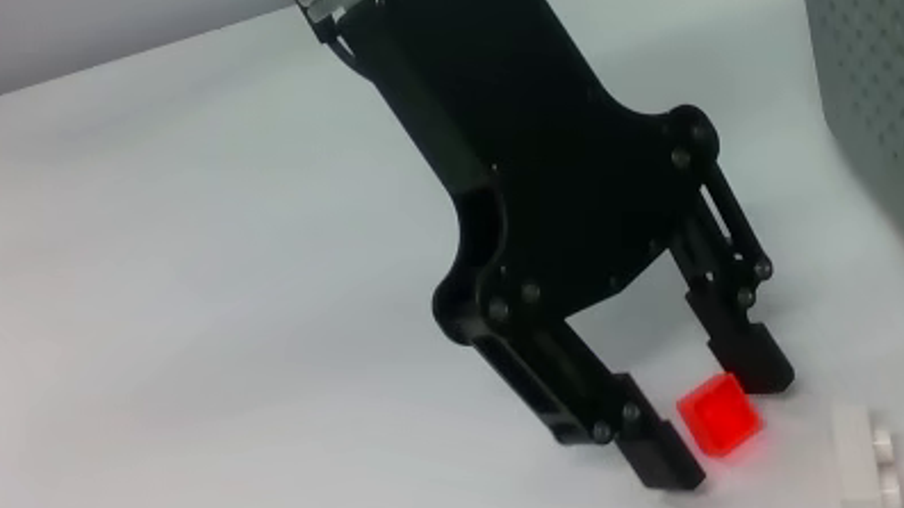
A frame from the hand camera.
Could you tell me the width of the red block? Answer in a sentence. My estimate is 18 millimetres.
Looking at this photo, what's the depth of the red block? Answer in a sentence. The red block sits about 368 millimetres away.
